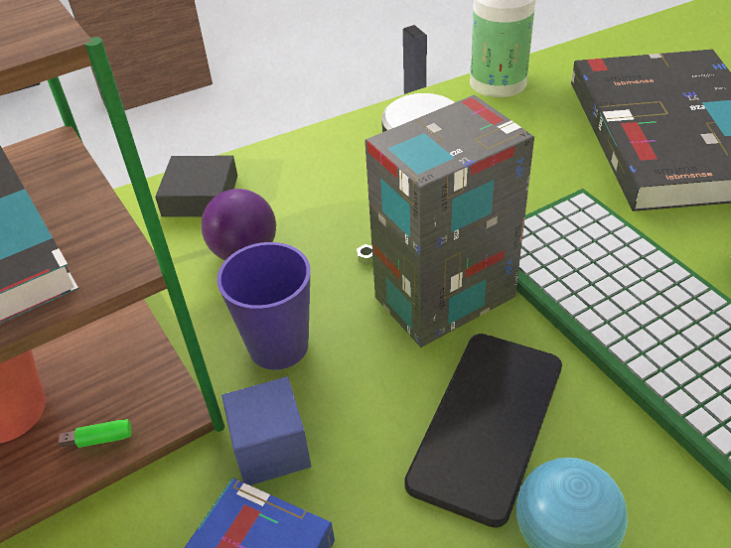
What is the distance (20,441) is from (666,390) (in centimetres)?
47.5

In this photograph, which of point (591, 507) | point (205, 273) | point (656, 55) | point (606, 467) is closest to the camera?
point (591, 507)

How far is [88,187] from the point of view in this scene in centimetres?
53.3

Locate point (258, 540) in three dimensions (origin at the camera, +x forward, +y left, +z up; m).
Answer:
(0.488, 0.067, -0.168)

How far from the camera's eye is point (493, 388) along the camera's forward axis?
58.4cm

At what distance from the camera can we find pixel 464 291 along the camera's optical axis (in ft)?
2.007

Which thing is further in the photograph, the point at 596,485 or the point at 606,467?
the point at 606,467

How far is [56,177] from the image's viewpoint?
54.3 cm

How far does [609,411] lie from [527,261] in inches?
5.94

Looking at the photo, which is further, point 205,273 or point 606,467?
point 205,273

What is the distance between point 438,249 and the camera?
56.1cm

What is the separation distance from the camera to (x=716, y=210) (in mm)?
725

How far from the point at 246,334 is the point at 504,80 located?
0.453 meters

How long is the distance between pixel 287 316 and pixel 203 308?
0.132 metres

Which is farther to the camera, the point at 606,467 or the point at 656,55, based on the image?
the point at 656,55

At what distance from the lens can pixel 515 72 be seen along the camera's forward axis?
861mm

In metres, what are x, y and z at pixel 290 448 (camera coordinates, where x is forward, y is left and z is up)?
(0.530, 0.051, -0.119)

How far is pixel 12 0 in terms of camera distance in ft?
1.303

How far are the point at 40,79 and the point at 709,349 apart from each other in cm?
49.4

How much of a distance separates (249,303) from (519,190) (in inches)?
9.04

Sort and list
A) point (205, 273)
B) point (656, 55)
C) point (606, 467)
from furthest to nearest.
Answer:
point (656, 55)
point (205, 273)
point (606, 467)

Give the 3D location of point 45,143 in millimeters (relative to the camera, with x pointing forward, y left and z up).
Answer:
(574, 238, 97)

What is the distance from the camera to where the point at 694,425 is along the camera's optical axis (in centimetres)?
54.2
